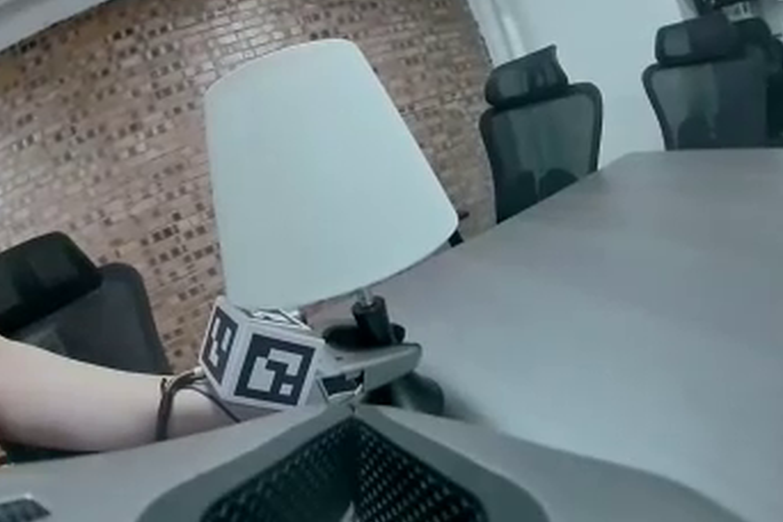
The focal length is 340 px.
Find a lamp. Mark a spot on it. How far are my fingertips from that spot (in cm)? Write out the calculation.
Where the fingertips would meet: at (329, 390), depth ≈ 10.7 cm
Lamp: at (326, 195), depth ≈ 21.0 cm
Ahead = object depth - fingertip depth = 21.0 - 10.7 = 10.3 cm
Right of the fingertips ≈ -0.8 cm
Down from the fingertips ≈ -7.3 cm
Total distance = sqrt(ahead^2 + right^2 + down^2) = sqrt(10.3^2 + (-0.8)^2 + (-7.3)^2) = 12.6 cm
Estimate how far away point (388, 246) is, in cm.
21.5
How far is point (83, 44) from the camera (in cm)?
148.5
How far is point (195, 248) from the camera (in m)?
1.801
